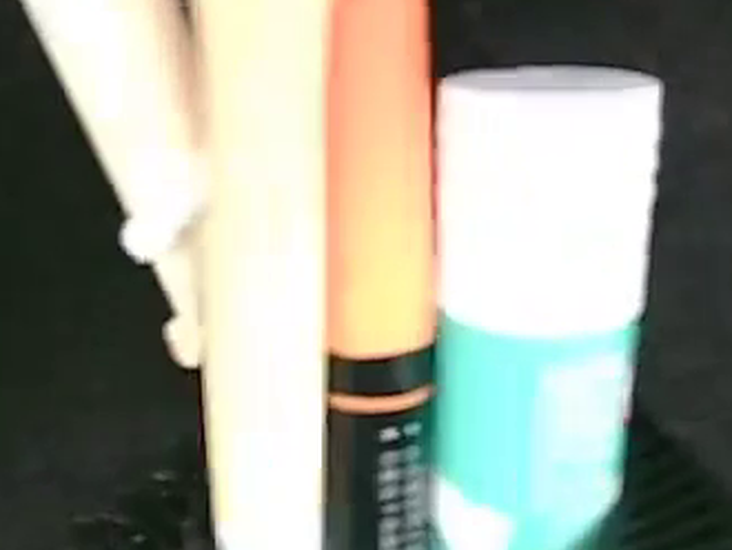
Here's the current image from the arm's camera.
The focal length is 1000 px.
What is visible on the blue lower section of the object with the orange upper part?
The lower section of that object is black rather than blue, and it bears blurry pale printing.

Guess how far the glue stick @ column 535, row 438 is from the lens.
3.9 inches

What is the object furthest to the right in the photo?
It is a cylindrical tube resembling a glue stick, with a white upper part and a teal lower part.

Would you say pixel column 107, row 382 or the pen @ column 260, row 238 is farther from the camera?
Pixel column 107, row 382

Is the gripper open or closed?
This cannot be determined, because no gripper fingers can be clearly identified in the photo.

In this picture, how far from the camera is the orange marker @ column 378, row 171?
3.7 inches

